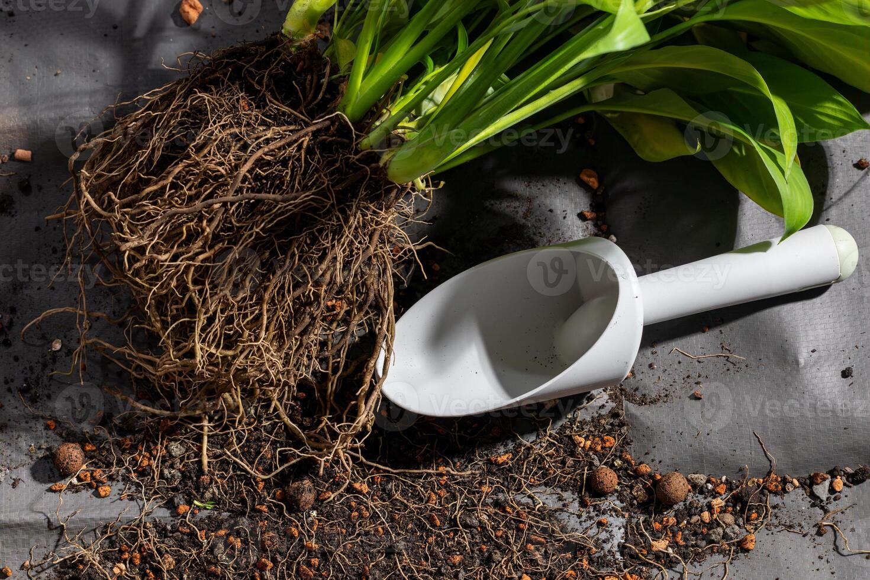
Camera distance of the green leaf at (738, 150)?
It's roughly 43.3 centimetres from the lens.
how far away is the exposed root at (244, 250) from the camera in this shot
41.4 centimetres from the camera.
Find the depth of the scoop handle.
It's about 44.0 centimetres away.
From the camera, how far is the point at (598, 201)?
Its depth is about 48.9 centimetres.
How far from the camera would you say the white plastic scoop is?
44.9 centimetres, roughly.
